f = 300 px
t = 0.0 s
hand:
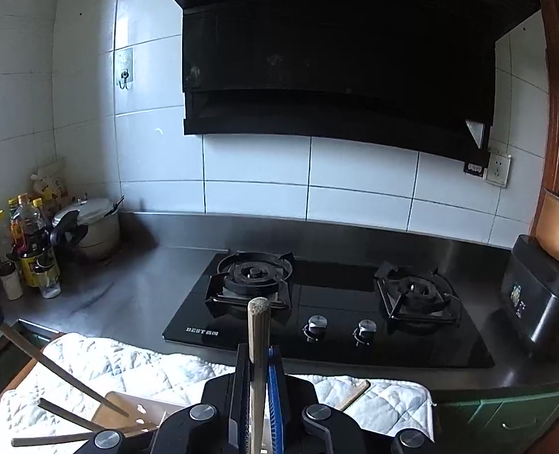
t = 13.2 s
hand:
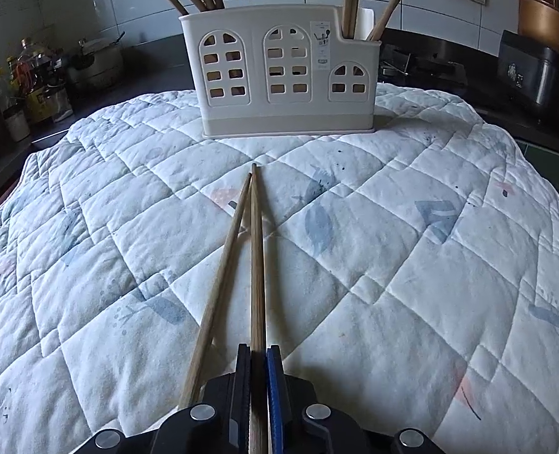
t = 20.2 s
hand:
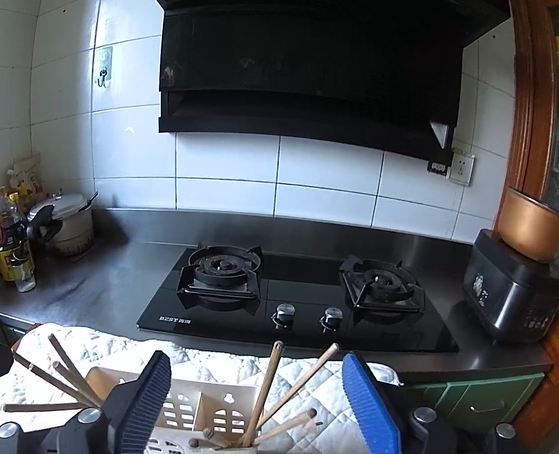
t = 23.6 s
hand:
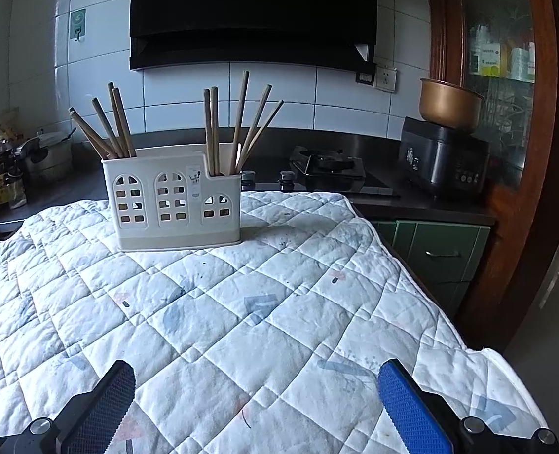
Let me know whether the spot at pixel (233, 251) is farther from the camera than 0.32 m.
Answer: yes
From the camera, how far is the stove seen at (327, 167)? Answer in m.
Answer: 0.938 m
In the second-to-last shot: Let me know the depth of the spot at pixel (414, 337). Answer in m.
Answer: 0.631 m
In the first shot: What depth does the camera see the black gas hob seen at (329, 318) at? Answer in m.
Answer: 0.671 m
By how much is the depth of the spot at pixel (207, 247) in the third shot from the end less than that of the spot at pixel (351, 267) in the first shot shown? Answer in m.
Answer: 0.724 m
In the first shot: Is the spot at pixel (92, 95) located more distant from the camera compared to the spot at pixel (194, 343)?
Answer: yes
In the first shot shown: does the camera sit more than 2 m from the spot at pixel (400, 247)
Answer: no
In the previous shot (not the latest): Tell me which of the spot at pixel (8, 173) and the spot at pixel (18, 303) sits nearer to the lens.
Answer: the spot at pixel (18, 303)
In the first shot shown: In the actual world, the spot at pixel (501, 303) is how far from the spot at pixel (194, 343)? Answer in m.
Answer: 0.851 m
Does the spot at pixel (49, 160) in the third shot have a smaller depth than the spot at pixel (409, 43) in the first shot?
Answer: no
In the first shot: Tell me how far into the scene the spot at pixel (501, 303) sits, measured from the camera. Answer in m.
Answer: 0.706 m
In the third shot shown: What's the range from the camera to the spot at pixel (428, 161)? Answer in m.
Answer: 0.854 m
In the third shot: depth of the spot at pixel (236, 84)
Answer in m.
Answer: 0.781 m
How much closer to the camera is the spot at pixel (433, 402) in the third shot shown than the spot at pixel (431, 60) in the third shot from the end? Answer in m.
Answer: 0.135 m
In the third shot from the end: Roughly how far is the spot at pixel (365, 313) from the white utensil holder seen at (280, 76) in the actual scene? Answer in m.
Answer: 0.236 m
